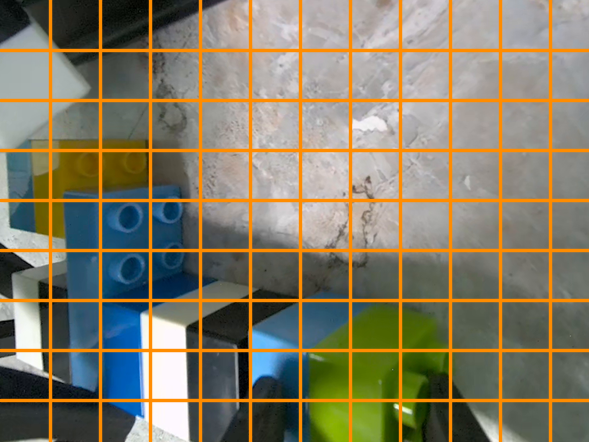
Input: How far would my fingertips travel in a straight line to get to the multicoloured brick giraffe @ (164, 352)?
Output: 52 mm
